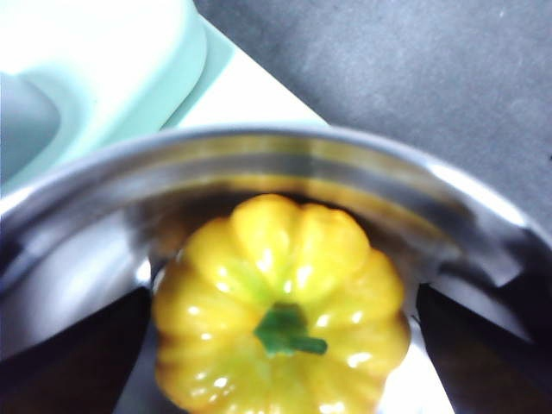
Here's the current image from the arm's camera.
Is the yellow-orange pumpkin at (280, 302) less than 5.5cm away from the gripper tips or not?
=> Yep
